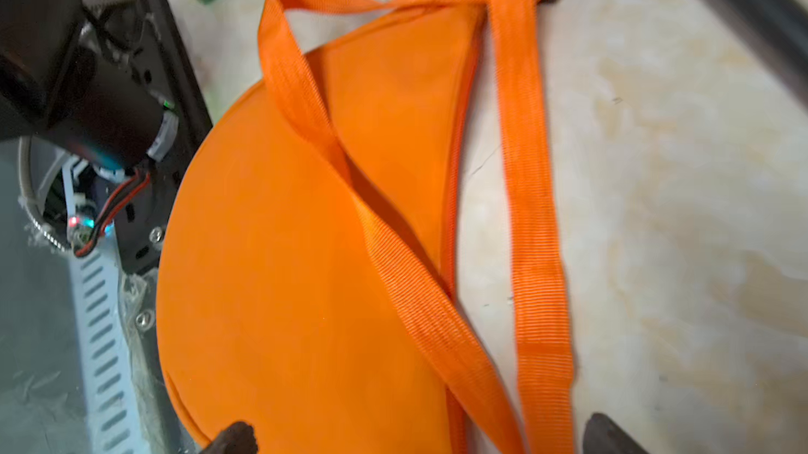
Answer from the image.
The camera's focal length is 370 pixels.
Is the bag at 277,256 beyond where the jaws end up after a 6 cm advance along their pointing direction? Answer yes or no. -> yes
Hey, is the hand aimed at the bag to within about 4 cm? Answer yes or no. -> no
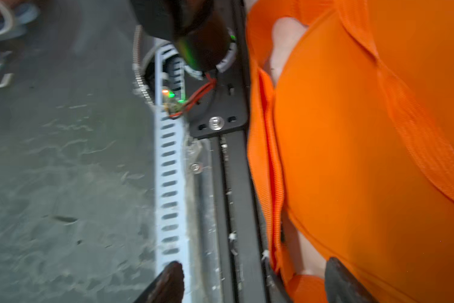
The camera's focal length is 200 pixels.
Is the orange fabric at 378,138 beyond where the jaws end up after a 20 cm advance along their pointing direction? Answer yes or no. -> no
